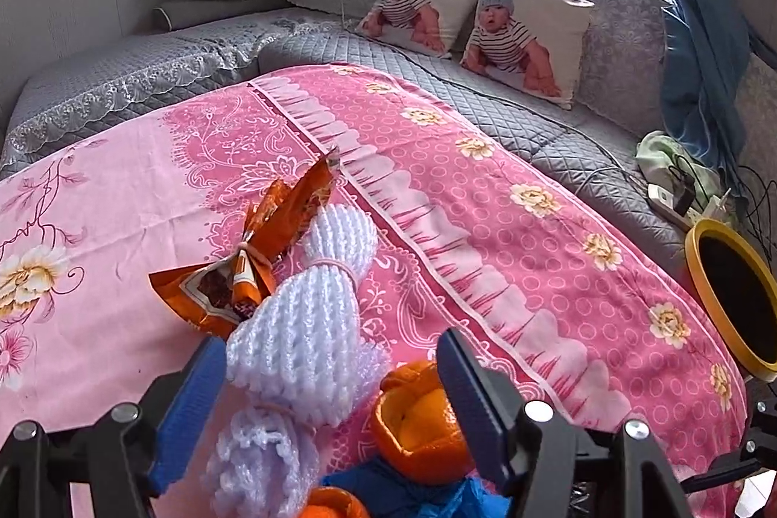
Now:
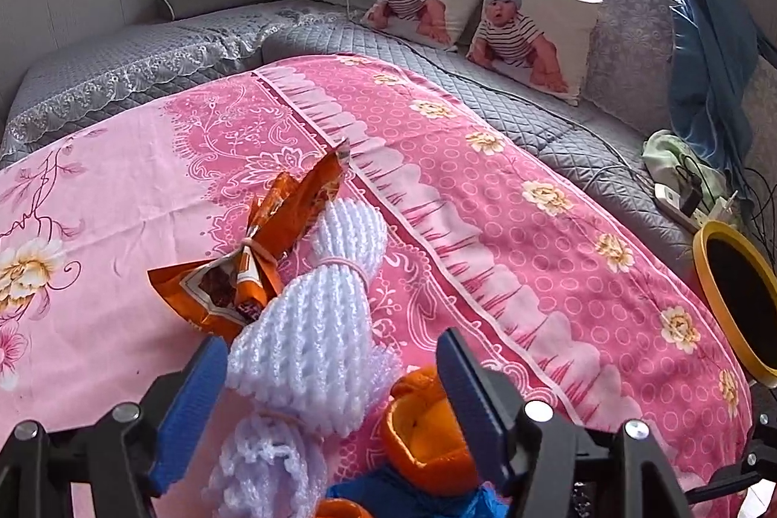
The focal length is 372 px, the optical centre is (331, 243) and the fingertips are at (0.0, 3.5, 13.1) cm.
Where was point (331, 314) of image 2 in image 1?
[320, 310]
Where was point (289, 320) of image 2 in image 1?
[281, 316]
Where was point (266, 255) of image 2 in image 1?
[261, 258]
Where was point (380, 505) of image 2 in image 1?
[371, 495]
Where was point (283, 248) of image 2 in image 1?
[278, 251]
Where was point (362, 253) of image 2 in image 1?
[351, 255]
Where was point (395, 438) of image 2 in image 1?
[383, 429]
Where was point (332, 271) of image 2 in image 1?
[322, 271]
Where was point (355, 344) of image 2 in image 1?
[342, 338]
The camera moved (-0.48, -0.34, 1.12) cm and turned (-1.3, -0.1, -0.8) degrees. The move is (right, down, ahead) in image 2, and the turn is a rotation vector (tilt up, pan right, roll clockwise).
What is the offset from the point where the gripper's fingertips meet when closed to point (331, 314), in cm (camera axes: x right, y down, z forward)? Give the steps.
Match in image 1: (320, 310)
Lens distortion: small
Corrected for the turn = (320, 310) rotated by (1.3, 0.1, 0.8) degrees = (320, 301)
Shift in y = 301 − 314 = -13 px
Pixels from centre = 301 − 243 = 58 px
Depth = (focal length × move down − pixels from centre × move ahead) ÷ shift = (372 × (-0.34) − 58 × 1.12) ÷ (-13) = (-126.48 − 64.96) ÷ (-13) = -191.44 ÷ (-13) = 14.7 cm
Right of the camera = (x − centre x) × depth ÷ focal length = (331 − 331) × 14.7 ÷ 372 = 0.0 cm
Down from the camera = (y − centre y) × depth ÷ focal length = (314 − 243) × 14.7 ÷ 372 = 2.8 cm
From the fingertips = (right, down, depth) − fingertips = (0.0, 2.8, 14.7) − (0.0, 3.5, 13.1) = (0.0, -0.7, 1.6) cm
Between the fingers? no
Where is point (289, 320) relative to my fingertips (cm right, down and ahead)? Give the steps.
Match in image 1: (281, 316)
Lens distortion: small
Corrected for the turn = (281, 316) rotated by (1.3, 0.1, 0.8) degrees = (281, 307)
Shift in y = 307 − 320 = -13 px
Pixels from centre = 307 − 243 = 64 px
Depth = (focal length × move down − pixels from centre × move ahead) ÷ shift = (372 × (-0.34) − 64 × 1.12) ÷ (-13) = (-126.48 − 71.68) ÷ (-13) = -198.16 ÷ (-13) = 15.2 cm
Right of the camera = (x − centre x) × depth ÷ focal length = (289 − 331) × 15.2 ÷ 372 = -1.7 cm
Down from the camera = (y − centre y) × depth ÷ focal length = (320 − 243) × 15.2 ÷ 372 = 3.1 cm
From the fingertips = (right, down, depth) − fingertips = (-1.7, 3.1, 15.2) − (0.0, 3.5, 13.1) = (-1.7, -0.4, 2.1) cm
Between the fingers? no
